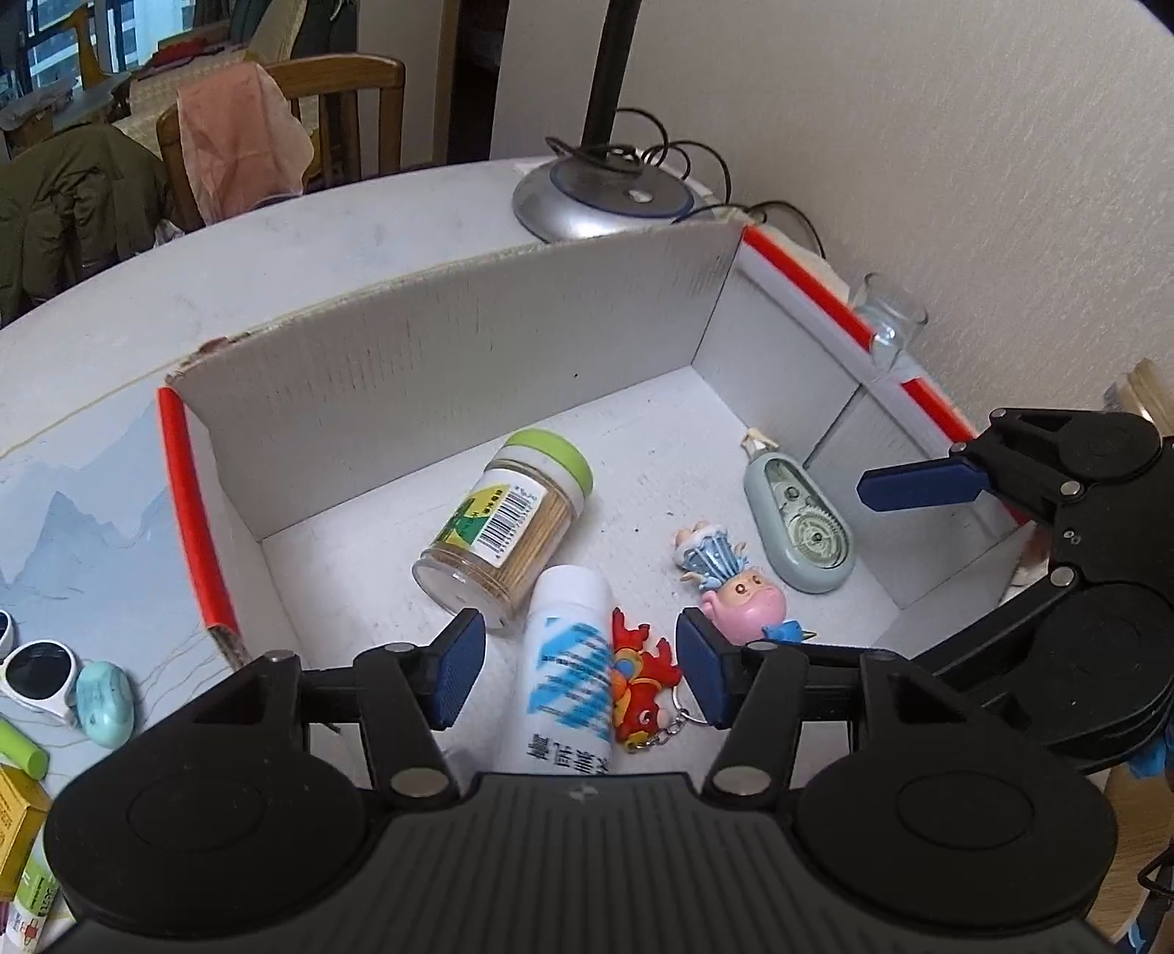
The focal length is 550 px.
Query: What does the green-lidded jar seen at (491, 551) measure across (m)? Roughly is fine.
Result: ~0.04 metres
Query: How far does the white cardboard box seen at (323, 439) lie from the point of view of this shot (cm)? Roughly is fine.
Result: ~21 centimetres
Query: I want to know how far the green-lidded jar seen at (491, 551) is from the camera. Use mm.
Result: ~203 millimetres
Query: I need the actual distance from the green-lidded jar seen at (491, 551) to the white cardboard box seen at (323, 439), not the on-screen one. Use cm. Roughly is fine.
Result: ~8 centimetres
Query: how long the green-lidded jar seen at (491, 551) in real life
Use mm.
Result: ~87 millimetres
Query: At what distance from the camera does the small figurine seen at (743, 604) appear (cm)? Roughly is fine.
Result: ~22 centimetres
